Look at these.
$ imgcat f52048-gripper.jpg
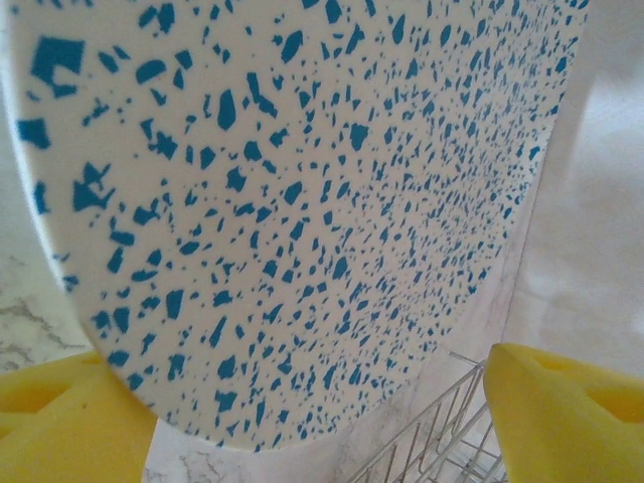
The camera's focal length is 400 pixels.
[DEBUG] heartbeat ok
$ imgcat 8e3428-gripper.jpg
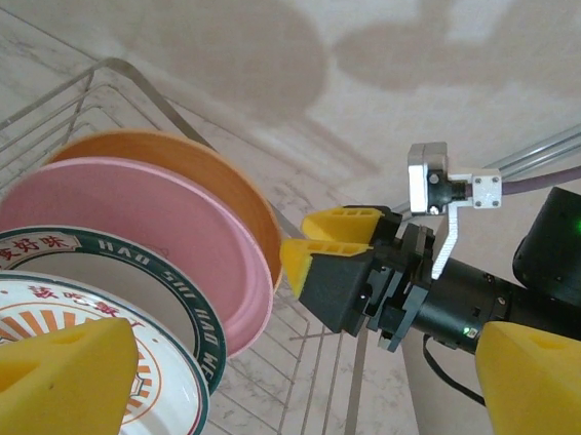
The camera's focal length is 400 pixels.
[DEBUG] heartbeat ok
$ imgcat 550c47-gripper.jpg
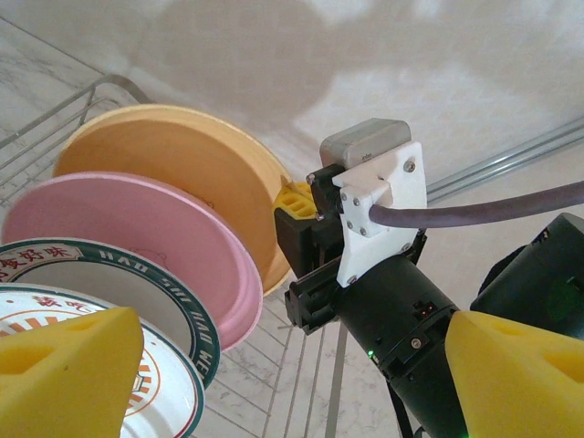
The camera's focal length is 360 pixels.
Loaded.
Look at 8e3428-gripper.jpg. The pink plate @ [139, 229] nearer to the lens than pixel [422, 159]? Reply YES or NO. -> NO
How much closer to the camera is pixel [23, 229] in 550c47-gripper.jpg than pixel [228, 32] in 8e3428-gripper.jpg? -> 21.6 cm
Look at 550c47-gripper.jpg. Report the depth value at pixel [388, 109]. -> ~57.4 cm
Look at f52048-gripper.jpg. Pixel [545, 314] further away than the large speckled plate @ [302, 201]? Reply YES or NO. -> YES
